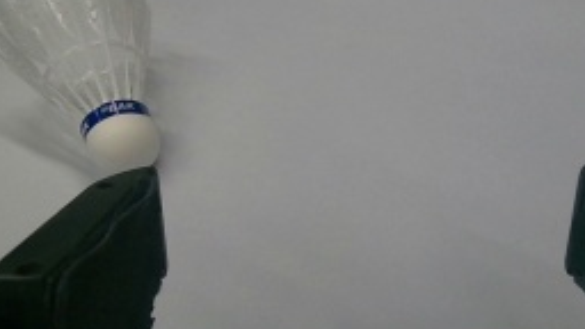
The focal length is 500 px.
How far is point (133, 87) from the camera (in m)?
0.186
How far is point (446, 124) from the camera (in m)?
0.201
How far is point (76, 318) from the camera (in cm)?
6.2
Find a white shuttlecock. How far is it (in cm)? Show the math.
Location: (69, 28)
Edge pixels: (53, 102), (146, 14)
Size in pixels = √((146 − 53)² + (102 − 14)²) = 128 px
Actual size ≈ 5.0 cm
Depth = focal length × actual size / size in pixels = 500 × 5.0 / 128 = 19.5 cm
